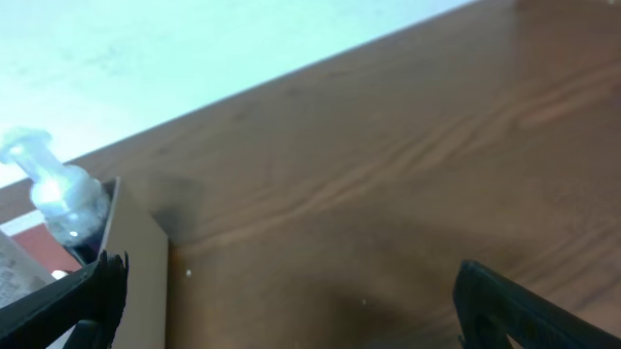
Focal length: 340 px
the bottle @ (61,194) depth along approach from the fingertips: 136 millimeters
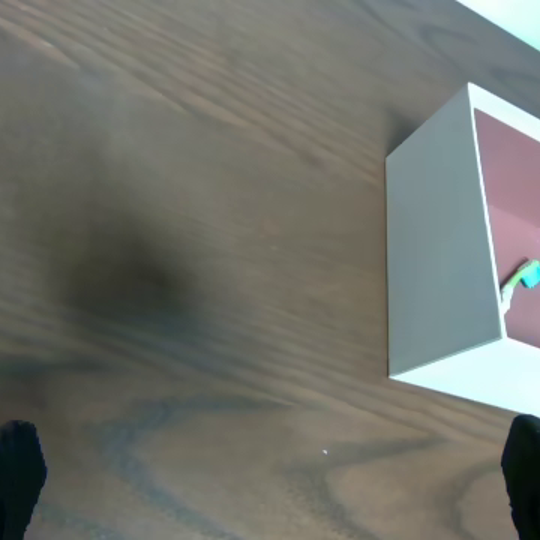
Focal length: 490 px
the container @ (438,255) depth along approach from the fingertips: 214 millimeters
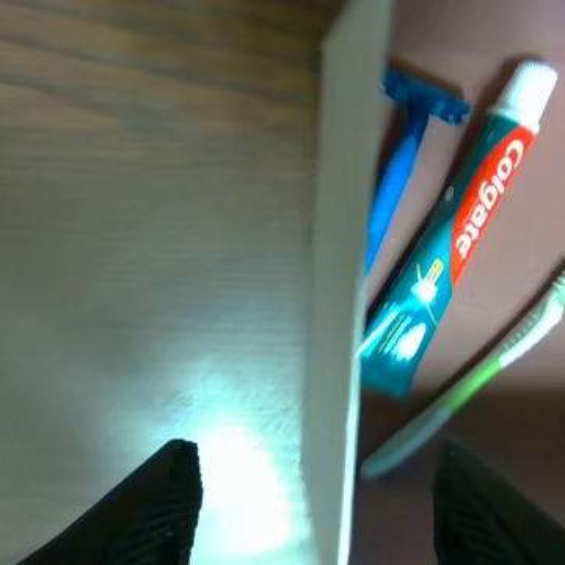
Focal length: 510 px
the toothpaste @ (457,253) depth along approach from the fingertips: 121 millimeters
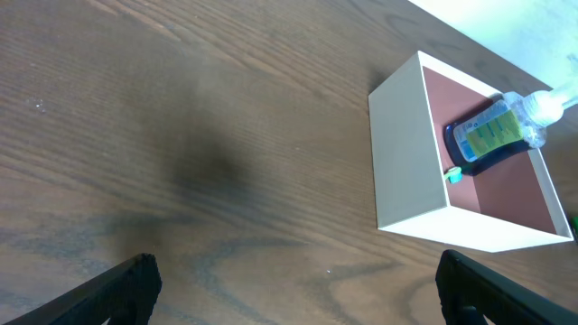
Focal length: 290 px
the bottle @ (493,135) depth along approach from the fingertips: 276 millimeters
